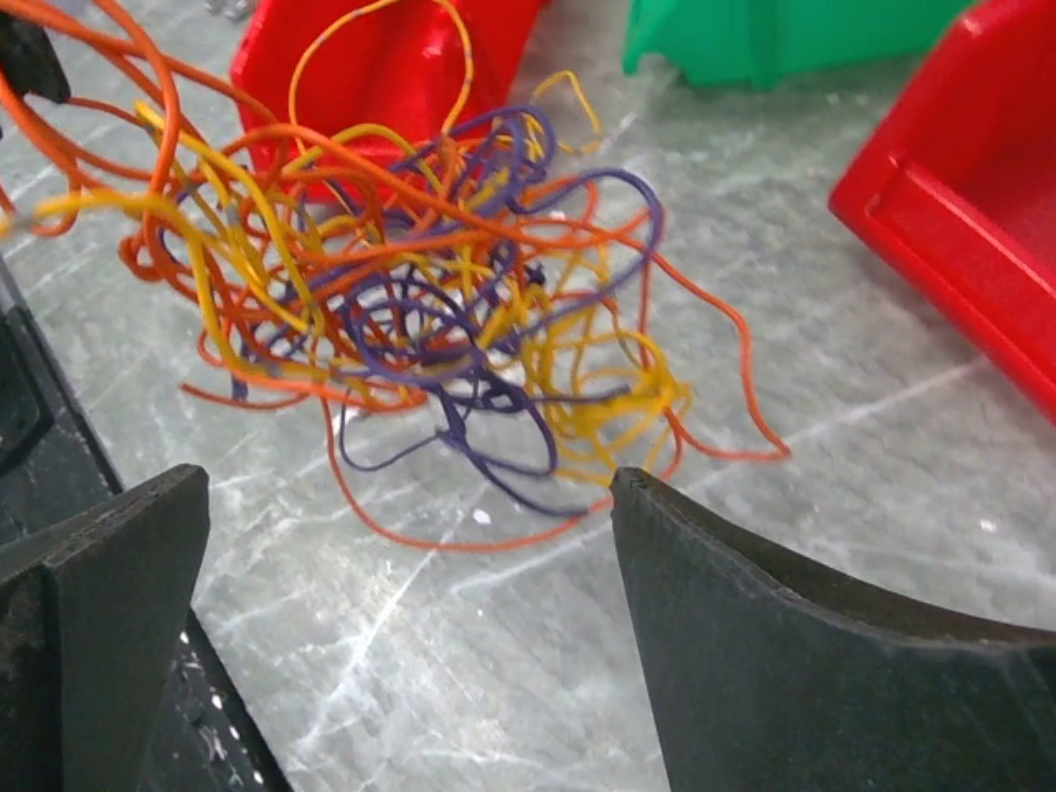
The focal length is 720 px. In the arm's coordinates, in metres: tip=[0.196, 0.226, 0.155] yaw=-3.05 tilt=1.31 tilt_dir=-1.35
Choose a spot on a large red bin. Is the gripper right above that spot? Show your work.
Large red bin: at (1010, 254)
Where the gripper would land: (583, 583)
Offset right in the picture ~ 0.145 m
Offset up in the picture ~ 0.078 m
Picture right, in the arm's axes = (cos(yaw), sin(yaw)) = (cos(-3.05), sin(-3.05)) = (-0.996, -0.091)
Picture up, in the arm's axes = (-sin(yaw), cos(yaw)) = (0.091, -0.996)
Move = offset right * picture right + offset up * picture up = 0.145 * (-0.996, -0.091) + 0.078 * (0.091, -0.996) = (-0.137, -0.091) m
Target = tip + move = (0.196, 0.226) + (-0.137, -0.091) = (0.059, 0.135) m
Length of the move = sqrt((-0.137)**2 + (-0.091)**2) = 0.164 m
Lined up (within 0.02 m)? 0.164 >= 0.02, so no
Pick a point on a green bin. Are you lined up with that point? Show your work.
Green bin: at (728, 40)
Where the gripper would land: (583, 583)
Offset right in the picture ~ 0.086 m
Offset up in the picture ~ 0.204 m
Picture right, in the arm's axes = (cos(yaw), sin(yaw)) = (cos(-3.05), sin(-3.05)) = (-0.996, -0.091)
Picture up, in the arm's axes = (-sin(yaw), cos(yaw)) = (0.091, -0.996)
Move = offset right * picture right + offset up * picture up = 0.086 * (-0.996, -0.091) + 0.204 * (0.091, -0.996) = (-0.067, -0.211) m
Target = tip + move = (0.196, 0.226) + (-0.067, -0.211) = (0.129, 0.015) m
Length of the move = sqrt((-0.067)**2 + (-0.211)**2) = 0.221 m
Lined up (within 0.02 m)? 0.221 >= 0.02, so no
